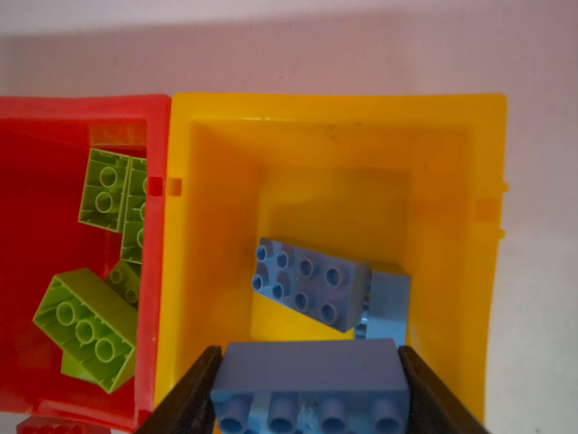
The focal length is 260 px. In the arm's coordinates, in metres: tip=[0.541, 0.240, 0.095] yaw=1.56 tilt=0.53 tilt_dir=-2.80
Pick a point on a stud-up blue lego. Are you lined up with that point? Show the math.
Stud-up blue lego: at (294, 393)
Spot straight below the gripper: (300, 362)
Error right in the image ≈ 0.001 m
Error up in the image ≈ -0.001 m
Image right, in the arm's axes = (cos(yaw), sin(yaw)) = (cos(1.56), sin(1.56)) = (0.011, 1.000)
Image up, in the arm's axes = (-sin(yaw), cos(yaw)) = (-1.000, 0.011)
Move = error right × image right + error up × image up = 0.001 × (0.011, 1.000) + (-0.001) × (-1.000, 0.011) = (0.001, 0.001) m
Goal = tip + move = (0.541, 0.240) + (0.001, 0.001) = (0.542, 0.241) m
Distance to move = √(0.001² + 0.001²) = 0.001 m
Lined up (within 0.02 m)? 0.001 < 0.02, so yes
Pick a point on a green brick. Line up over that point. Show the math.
Green brick: at (131, 251)
Spot straight below the gripper: (300, 362)
Error right in the image ≈ -0.126 m
Error up in the image ≈ 0.030 m
Image right, in the arm's axes = (cos(yaw), sin(yaw)) = (cos(1.56), sin(1.56)) = (0.011, 1.000)
Image up, in the arm's axes = (-sin(yaw), cos(yaw)) = (-1.000, 0.011)
Move = error right × image right + error up × image up = -0.126 × (0.011, 1.000) + 0.030 × (-1.000, 0.011) = (-0.031, -0.126) m
Goal = tip + move = (0.541, 0.240) + (-0.031, -0.126) = (0.510, 0.114) m
Distance to move = √((-0.031)² + (-0.126)²) = 0.130 m
Lined up already (within 0.02 m)? 0.130 ≥ 0.02, so no
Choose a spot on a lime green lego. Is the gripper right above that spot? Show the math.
Lime green lego: at (85, 318)
Spot straight below the gripper: (300, 362)
Error right in the image ≈ -0.135 m
Error up in the image ≈ -0.004 m
Image right, in the arm's axes = (cos(yaw), sin(yaw)) = (cos(1.56), sin(1.56)) = (0.011, 1.000)
Image up, in the arm's axes = (-sin(yaw), cos(yaw)) = (-1.000, 0.011)
Move = error right × image right + error up × image up = -0.135 × (0.011, 1.000) + (-0.004) × (-1.000, 0.011) = (0.003, -0.135) m
Goal = tip + move = (0.541, 0.240) + (0.003, -0.135) = (0.544, 0.105) m
Distance to move = √(0.003² + (-0.135)²) = 0.135 m
Lined up (within 0.02 m)? 0.135 ≥ 0.02, so no
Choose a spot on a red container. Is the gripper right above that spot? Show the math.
Red container: at (21, 142)
Spot straight below the gripper: (300, 362)
Error right in the image ≈ -0.160 m
Error up in the image ≈ 0.090 m
Image right, in the arm's axes = (cos(yaw), sin(yaw)) = (cos(1.56), sin(1.56)) = (0.011, 1.000)
Image up, in the arm's axes = (-sin(yaw), cos(yaw)) = (-1.000, 0.011)
Move = error right × image right + error up × image up = -0.160 × (0.011, 1.000) + 0.090 × (-1.000, 0.011) = (-0.092, -0.159) m
Goal = tip + move = (0.541, 0.240) + (-0.092, -0.159) = (0.449, 0.081) m
Distance to move = √((-0.092)² + (-0.159)²) = 0.184 m
Lined up (within 0.02 m)? 0.184 ≥ 0.02, so no
